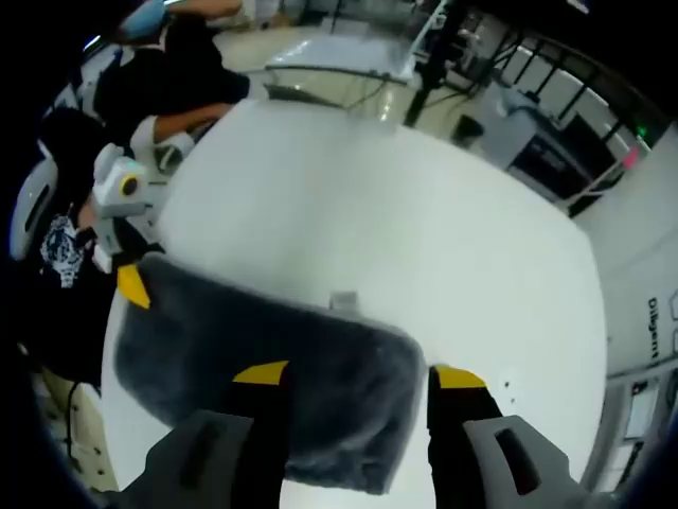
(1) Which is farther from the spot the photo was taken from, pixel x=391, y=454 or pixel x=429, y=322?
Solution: Pixel x=429, y=322.
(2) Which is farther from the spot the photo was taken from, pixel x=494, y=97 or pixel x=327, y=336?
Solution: Pixel x=494, y=97.
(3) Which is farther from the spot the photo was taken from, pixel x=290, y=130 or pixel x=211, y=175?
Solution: Pixel x=290, y=130.
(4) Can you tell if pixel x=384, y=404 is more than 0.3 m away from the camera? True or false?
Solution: False.
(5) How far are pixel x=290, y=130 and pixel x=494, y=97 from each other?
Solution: 2.279 m.
